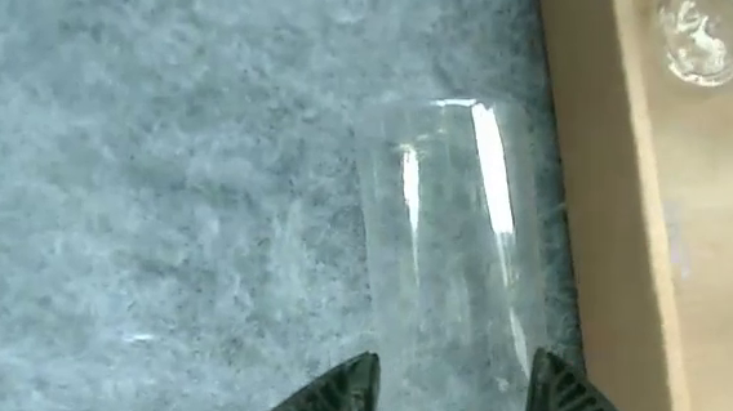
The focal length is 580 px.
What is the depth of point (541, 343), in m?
0.170
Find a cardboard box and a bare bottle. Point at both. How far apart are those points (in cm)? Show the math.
Cardboard box: pixel (620, 211), depth ≈ 14.1 cm
Bare bottle: pixel (452, 238), depth ≈ 16.3 cm
Difference in the image plane ≈ 4.0 cm
Depth difference = 16.3 − 14.1 = 2.2 cm
Total distance = √(difference in the image plane² + depth difference²) = √(4.0² + 2.2²) = 4.6 cm
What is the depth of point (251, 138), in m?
0.153
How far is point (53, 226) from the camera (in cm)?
14.2
